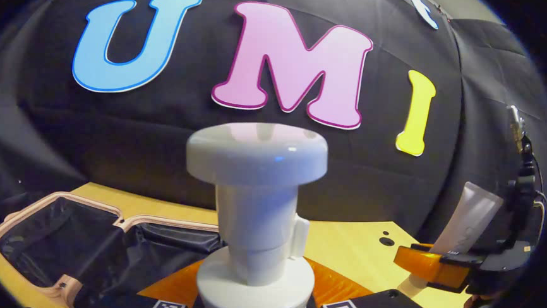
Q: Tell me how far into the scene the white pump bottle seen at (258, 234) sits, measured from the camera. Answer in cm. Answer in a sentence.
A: Relative to the camera, the white pump bottle seen at (258, 234) sits at a depth of 6.1 centimetres.
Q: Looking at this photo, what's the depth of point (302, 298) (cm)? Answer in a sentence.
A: The range from the camera to point (302, 298) is 6.9 centimetres.
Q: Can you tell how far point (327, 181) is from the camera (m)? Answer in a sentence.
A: Point (327, 181) is at a depth of 0.511 metres.
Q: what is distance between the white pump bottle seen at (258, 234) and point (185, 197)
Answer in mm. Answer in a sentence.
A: The Euclidean distance from the white pump bottle seen at (258, 234) to point (185, 197) measures 505 millimetres.
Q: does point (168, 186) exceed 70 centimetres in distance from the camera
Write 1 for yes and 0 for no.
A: 0
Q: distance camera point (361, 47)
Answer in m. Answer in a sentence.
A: From where the picture was taken, point (361, 47) is about 0.423 metres away.
